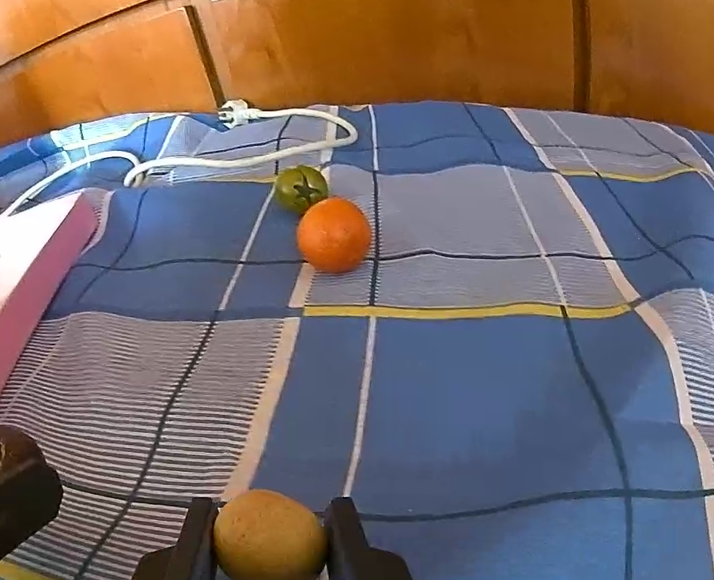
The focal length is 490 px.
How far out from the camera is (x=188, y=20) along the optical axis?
43.8 centimetres

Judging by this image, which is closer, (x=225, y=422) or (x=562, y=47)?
(x=225, y=422)

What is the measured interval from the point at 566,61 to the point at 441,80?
0.461 ft

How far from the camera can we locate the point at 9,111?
48.3 centimetres

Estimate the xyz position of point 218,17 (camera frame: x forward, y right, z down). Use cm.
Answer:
(43.8, -12.7, -29.2)

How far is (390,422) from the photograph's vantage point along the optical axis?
6.94 inches

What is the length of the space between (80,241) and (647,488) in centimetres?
36.1

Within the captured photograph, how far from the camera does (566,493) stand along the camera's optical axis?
141mm

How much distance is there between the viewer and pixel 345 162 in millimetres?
359

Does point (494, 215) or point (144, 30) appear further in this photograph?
point (144, 30)

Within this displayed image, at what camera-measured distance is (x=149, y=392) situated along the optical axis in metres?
0.198

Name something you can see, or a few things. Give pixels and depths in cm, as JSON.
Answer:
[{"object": "small yellowish-brown fruit", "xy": [268, 538], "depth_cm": 9.2}, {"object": "orange", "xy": [334, 235], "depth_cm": 24.4}, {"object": "green tomato", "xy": [300, 187], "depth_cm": 30.0}]

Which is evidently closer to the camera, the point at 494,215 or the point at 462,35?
the point at 494,215

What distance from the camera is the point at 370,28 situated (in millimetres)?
445

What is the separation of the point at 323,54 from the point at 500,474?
1.455ft

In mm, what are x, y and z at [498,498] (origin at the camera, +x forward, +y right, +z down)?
(145, 49, 65)

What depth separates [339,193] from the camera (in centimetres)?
32.2

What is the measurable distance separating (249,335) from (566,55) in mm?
448
